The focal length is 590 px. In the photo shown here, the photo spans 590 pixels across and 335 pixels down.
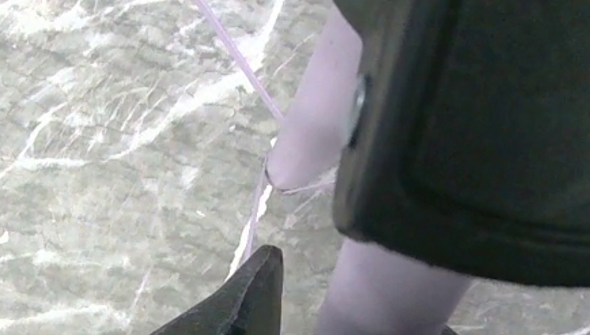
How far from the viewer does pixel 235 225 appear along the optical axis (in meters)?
0.291

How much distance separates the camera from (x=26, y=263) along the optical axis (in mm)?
279

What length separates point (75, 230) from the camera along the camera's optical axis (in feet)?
0.929

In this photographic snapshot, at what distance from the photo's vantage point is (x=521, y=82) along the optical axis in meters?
0.052

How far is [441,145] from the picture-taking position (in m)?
0.052

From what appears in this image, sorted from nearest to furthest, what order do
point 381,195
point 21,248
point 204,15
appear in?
point 381,195 → point 21,248 → point 204,15

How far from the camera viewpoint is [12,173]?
283mm

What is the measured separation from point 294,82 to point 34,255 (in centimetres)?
14.8

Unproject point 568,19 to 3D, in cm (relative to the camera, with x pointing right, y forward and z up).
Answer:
(2.4, 5.0, 1.3)

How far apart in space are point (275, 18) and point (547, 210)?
268 millimetres

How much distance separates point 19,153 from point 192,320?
21.9 centimetres

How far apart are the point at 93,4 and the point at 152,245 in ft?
0.393

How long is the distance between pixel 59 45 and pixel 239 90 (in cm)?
8.7

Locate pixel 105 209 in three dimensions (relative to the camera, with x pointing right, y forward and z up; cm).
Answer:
(-8.9, 28.6, -2.0)

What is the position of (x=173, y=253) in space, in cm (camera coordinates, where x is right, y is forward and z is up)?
(-5.8, 28.6, -4.2)

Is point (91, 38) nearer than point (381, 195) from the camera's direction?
No

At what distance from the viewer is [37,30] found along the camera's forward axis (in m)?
0.292

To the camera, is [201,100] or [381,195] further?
[201,100]

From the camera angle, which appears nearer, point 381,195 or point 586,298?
point 381,195

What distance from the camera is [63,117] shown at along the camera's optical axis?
0.289 meters

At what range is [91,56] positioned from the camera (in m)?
0.294

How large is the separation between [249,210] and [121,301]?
73 mm

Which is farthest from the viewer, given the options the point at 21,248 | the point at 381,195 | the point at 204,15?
the point at 204,15
